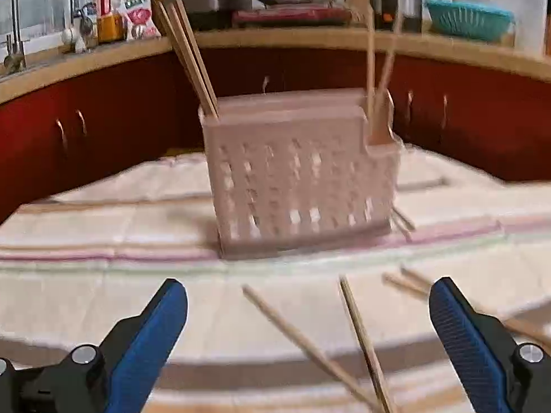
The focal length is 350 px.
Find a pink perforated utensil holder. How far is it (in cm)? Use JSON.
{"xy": [304, 172], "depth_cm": 29.7}
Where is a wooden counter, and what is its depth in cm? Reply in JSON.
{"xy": [478, 55], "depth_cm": 59.7}
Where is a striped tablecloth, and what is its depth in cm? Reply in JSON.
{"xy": [58, 290], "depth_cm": 27.3}
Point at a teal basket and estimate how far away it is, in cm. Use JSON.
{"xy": [469, 19], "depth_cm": 80.1}
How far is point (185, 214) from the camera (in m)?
0.402
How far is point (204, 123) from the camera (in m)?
0.260
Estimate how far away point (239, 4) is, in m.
1.012
